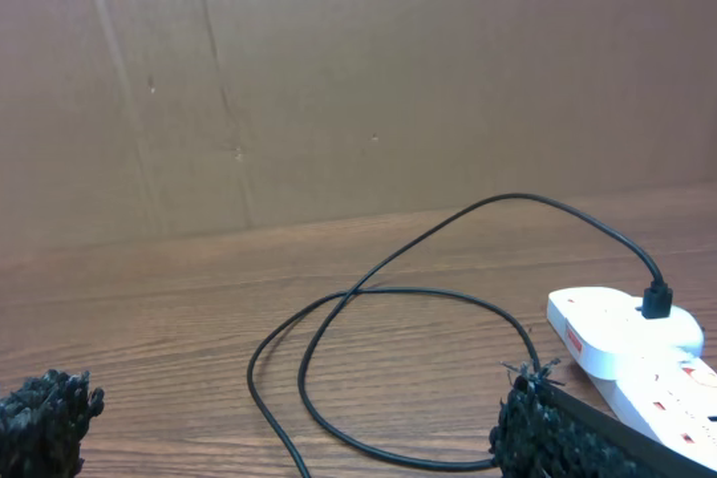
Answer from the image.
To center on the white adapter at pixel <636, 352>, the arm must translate right.
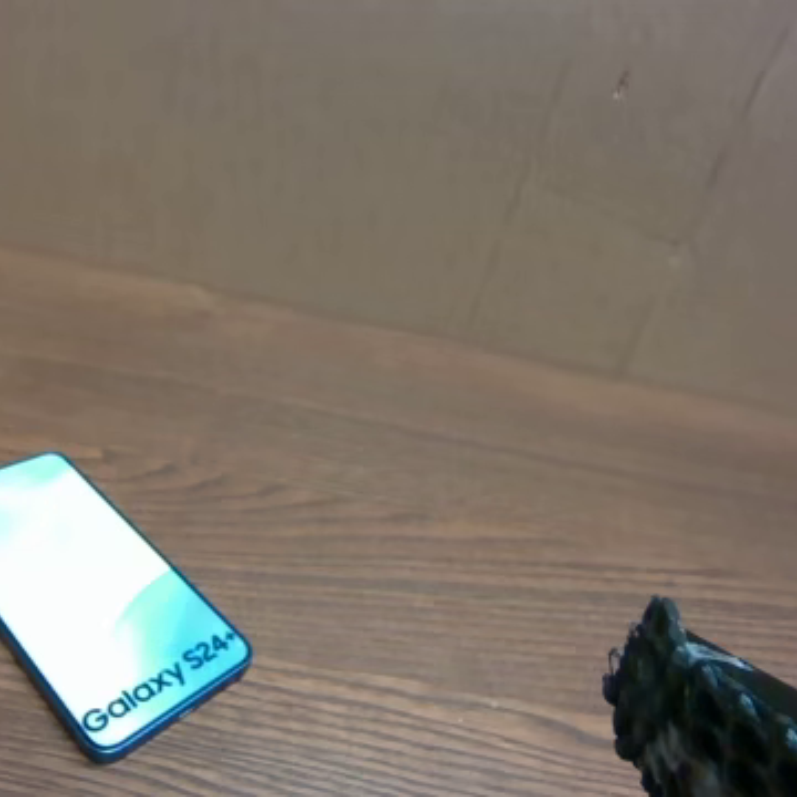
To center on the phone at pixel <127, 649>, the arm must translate left.
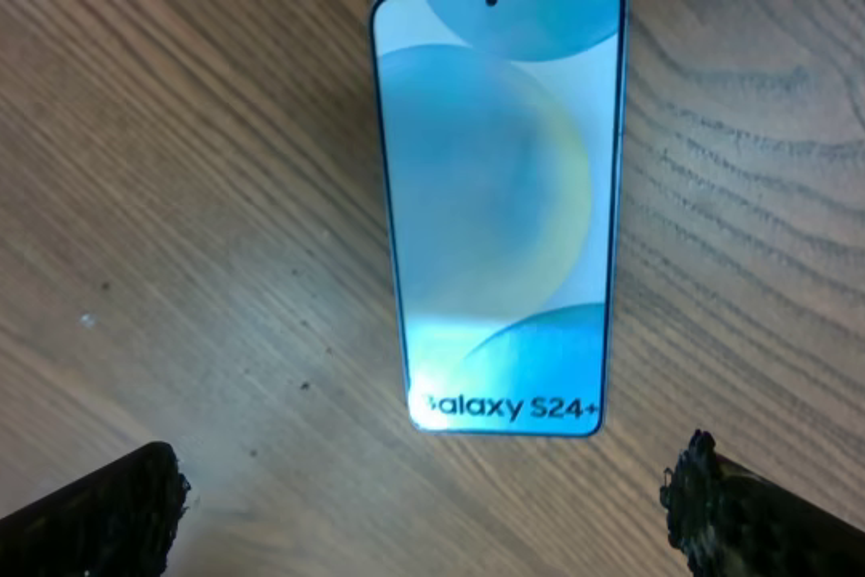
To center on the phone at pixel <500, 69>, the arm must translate right.
